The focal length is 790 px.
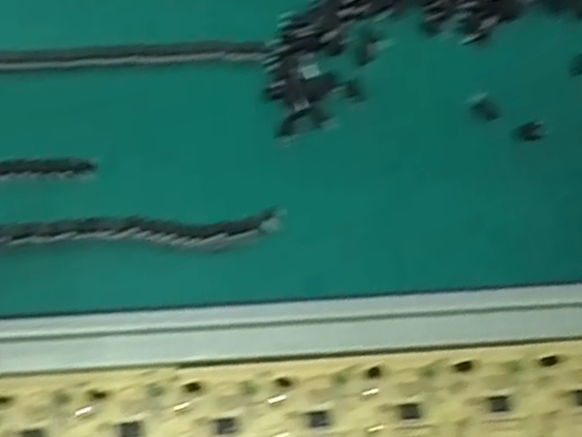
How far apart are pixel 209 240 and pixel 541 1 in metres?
0.200

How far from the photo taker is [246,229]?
0.309m

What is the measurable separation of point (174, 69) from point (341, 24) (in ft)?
0.265

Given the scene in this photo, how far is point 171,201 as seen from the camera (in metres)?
0.323

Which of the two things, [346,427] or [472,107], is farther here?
[472,107]

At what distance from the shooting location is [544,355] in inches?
12.48

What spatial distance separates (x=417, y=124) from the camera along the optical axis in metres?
0.346

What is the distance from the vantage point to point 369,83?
350 millimetres

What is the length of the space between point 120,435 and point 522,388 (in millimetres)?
155

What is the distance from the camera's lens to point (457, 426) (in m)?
0.305

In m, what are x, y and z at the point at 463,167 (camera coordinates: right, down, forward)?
(0.075, -0.022, 0.346)

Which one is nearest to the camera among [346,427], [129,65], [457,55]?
[346,427]

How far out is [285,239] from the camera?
1.058 ft

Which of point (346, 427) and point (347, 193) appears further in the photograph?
point (347, 193)

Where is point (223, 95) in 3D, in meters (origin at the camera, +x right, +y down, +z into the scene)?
(-0.028, -0.051, 0.328)

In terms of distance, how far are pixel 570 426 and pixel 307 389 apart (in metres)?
0.102

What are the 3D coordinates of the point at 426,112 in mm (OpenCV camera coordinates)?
(59, -46, 348)

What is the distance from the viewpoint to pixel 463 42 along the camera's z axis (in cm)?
36.7

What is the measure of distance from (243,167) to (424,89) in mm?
92

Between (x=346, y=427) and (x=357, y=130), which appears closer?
(x=346, y=427)

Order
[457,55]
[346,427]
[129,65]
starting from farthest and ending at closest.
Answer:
[457,55] > [129,65] > [346,427]

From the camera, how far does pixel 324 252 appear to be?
32.9 centimetres

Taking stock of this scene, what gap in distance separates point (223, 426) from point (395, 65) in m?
0.174
